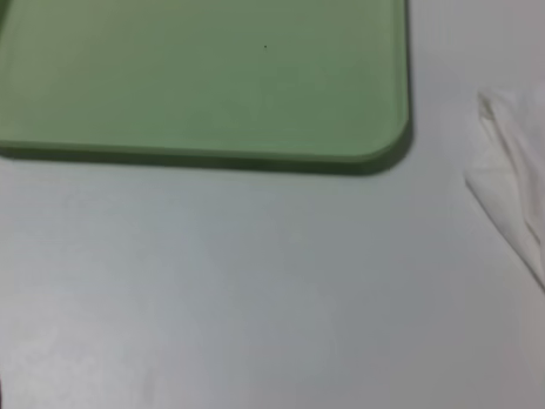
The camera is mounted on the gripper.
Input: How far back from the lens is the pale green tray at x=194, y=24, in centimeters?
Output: That's 43.6 centimeters.
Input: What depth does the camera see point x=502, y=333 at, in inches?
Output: I'd estimate 12.9 inches.
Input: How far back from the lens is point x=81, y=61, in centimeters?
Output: 42.4 centimeters or so.
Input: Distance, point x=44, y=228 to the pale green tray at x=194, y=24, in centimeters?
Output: I'd say 15.9 centimeters.
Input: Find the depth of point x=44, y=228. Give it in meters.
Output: It's roughly 0.363 meters from the lens.
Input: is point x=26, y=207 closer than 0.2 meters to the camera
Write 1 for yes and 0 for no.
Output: 0
